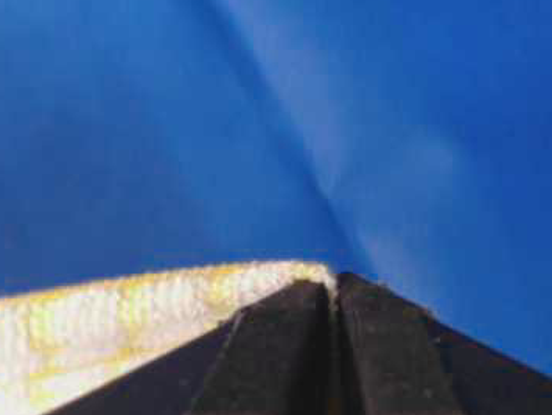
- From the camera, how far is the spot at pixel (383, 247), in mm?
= 298
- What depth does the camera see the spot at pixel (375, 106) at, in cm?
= 31.8
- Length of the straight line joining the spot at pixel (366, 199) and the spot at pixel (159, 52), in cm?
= 8.4
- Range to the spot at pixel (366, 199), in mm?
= 305
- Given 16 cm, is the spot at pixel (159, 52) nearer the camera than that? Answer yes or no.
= No.
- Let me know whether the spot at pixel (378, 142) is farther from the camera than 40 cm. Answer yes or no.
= No.
